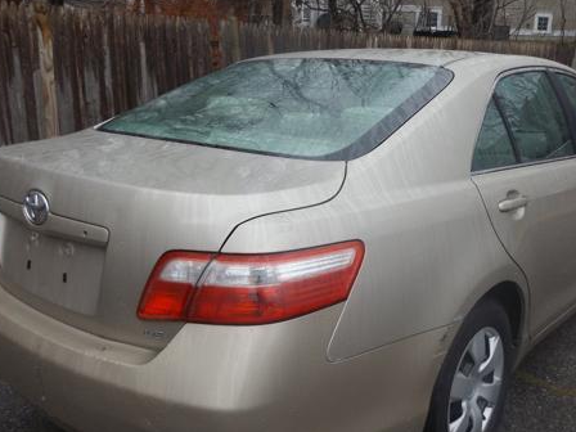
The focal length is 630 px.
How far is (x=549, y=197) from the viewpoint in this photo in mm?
2710

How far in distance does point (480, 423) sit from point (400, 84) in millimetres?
1363

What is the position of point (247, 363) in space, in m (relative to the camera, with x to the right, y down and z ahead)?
(-0.10, 0.37, 1.58)

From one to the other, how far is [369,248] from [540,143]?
1495 millimetres

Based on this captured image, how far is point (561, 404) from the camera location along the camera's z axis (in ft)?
9.61

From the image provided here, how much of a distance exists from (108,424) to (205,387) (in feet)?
1.23

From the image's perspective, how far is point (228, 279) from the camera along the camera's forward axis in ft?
5.34

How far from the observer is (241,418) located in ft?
5.15

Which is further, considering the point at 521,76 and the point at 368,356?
the point at 521,76

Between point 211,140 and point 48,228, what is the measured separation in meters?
0.64

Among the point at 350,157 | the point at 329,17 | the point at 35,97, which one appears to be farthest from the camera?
the point at 329,17

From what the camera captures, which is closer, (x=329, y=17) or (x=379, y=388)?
(x=379, y=388)

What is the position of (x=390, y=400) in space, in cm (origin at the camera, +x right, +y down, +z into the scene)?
(31, 56, 188)

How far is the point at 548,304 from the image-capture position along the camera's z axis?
2833 millimetres

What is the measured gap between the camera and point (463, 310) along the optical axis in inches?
81.9

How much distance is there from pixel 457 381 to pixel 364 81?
4.12 feet

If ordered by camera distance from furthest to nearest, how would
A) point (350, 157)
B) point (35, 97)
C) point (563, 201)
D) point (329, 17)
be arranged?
1. point (329, 17)
2. point (35, 97)
3. point (563, 201)
4. point (350, 157)

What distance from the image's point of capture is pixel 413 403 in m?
1.95

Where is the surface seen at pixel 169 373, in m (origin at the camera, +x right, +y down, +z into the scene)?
(-0.31, 0.41, 1.64)

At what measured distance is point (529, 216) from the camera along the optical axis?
8.32 feet

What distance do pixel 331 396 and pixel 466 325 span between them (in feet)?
2.21

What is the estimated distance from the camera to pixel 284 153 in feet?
6.95

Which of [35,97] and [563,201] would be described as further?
[35,97]
